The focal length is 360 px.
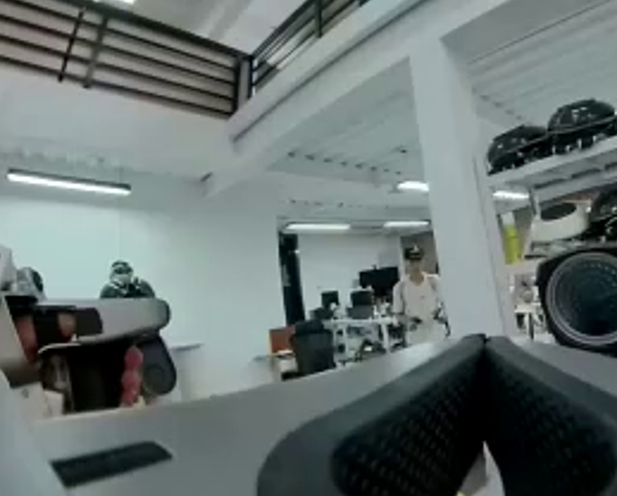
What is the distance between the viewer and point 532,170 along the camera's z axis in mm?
1277

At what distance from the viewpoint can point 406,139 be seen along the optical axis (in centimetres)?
366.2

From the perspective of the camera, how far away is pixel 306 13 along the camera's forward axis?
303.2cm

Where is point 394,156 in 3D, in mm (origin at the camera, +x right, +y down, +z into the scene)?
(970, -1078, 4184)

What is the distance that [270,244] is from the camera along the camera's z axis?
5.156 meters

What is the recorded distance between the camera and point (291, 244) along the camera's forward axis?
6668 mm

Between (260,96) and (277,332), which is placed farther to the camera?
(277,332)

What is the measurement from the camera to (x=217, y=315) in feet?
15.146

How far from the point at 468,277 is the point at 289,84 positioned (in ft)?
6.300

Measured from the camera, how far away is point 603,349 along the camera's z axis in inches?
25.94

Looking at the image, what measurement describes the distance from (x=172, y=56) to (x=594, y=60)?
378.8cm

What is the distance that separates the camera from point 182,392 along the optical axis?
4.242 meters

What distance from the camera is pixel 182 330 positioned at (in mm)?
4362

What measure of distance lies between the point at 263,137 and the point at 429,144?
1.836m

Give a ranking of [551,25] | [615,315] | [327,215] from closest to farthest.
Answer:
[615,315]
[551,25]
[327,215]

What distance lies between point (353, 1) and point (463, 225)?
6.871 feet

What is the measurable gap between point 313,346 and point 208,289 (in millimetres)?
1360

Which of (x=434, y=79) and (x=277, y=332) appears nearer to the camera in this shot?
(x=434, y=79)

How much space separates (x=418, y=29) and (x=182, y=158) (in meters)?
2.979

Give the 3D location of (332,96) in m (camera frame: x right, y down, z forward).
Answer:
(0.105, -0.973, 2.300)

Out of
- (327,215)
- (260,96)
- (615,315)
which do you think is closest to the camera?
(615,315)

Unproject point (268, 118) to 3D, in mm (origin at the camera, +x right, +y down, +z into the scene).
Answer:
(-383, -1049, 3061)
